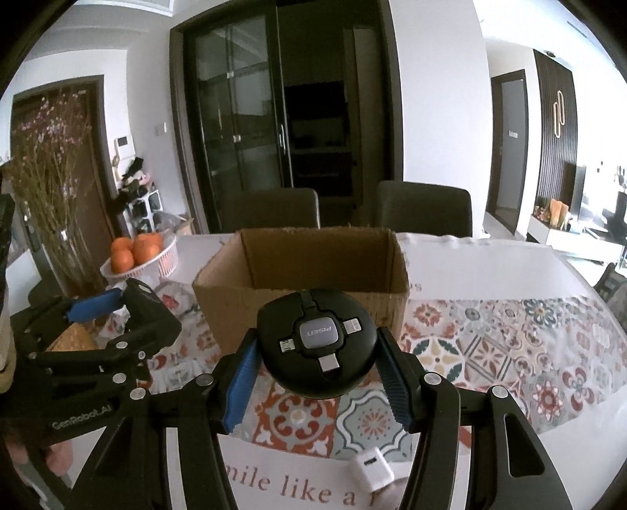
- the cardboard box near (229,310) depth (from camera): 0.8 ft.
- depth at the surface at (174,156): 4.8 ft.
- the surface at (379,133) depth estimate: 4.5 ft.
